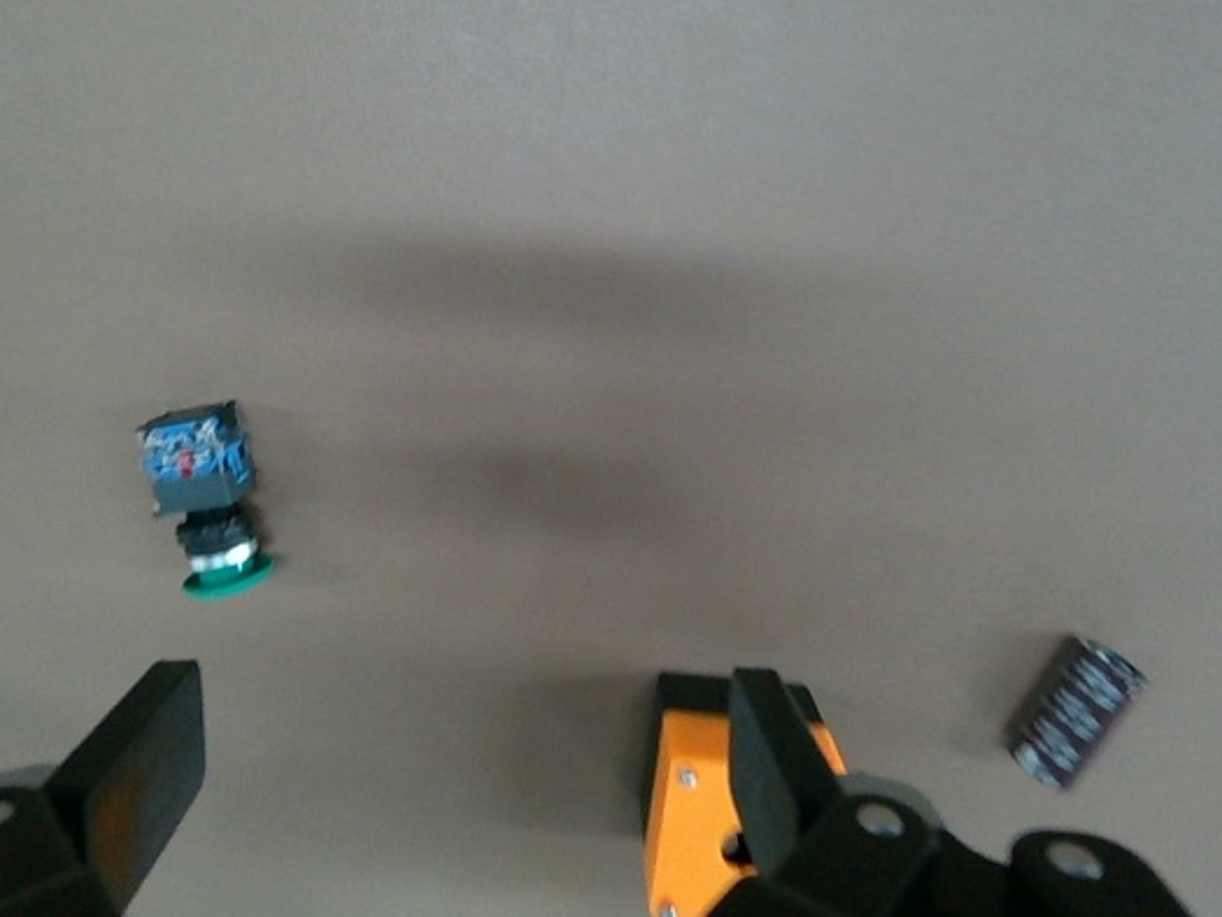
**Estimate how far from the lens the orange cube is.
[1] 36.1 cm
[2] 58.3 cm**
[1] 36.1 cm

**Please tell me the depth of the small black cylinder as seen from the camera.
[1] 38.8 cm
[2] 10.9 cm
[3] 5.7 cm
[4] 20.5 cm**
[1] 38.8 cm

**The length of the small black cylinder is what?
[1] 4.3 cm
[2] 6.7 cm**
[2] 6.7 cm

